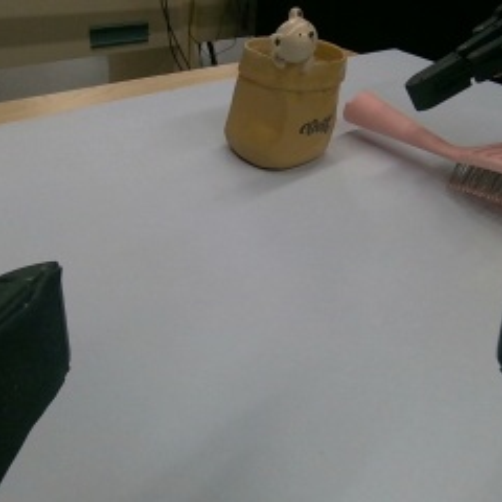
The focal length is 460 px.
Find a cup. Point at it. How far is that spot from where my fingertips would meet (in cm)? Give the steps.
Where the fingertips would meet: pixel (271, 281), depth: about 11.4 cm
Cup: pixel (281, 105), depth: about 30.7 cm
Forward = object depth - fingertip depth = 30.7 - 11.4 = 19.3 cm
Right of the fingertips: about 2.3 cm
Down from the fingertips: about -10.6 cm
Straight-line distance = sqrt(forward^2 + right^2 + down^2) = sqrt(19.3^2 + 2.3^2 + (-10.6)^2) = 22.1 cm
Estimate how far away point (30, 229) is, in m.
0.256
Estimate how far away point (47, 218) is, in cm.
26.6
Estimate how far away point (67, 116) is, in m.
0.384
